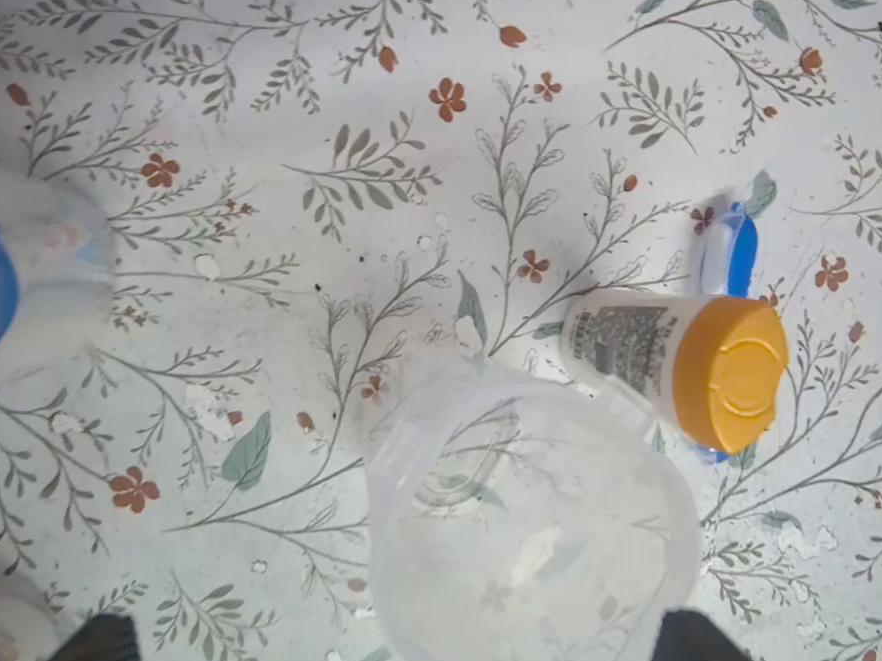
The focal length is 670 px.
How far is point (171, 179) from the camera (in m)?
0.28
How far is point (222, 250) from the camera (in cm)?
28.3
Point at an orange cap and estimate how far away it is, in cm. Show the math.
Position in the image: (730, 365)
Endpoints: (711, 447), (745, 299)
Apparent size = √((745 − 711)² + (447 − 299)²) = 152 px
True size ≈ 4.1 cm
Distance = focal length × true size ÷ apparent size = 670 × 4.1 ÷ 152 = 18.1 cm
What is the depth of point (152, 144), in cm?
28.0
